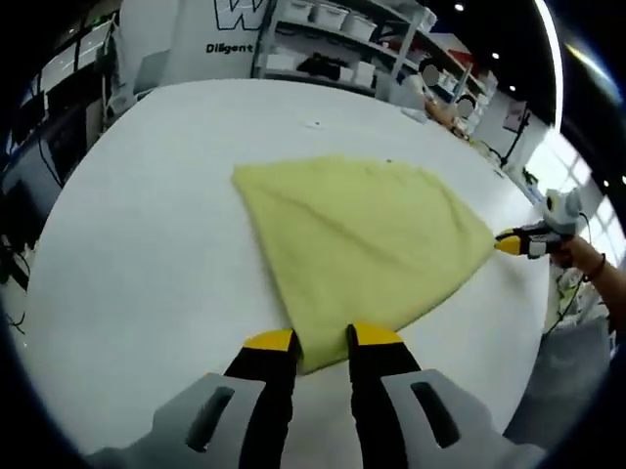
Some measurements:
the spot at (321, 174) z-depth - 24.1 centimeters
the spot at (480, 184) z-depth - 50.3 centimeters
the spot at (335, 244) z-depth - 17.2 centimeters
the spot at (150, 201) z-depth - 15.8 centimeters
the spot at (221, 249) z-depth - 15.1 centimeters
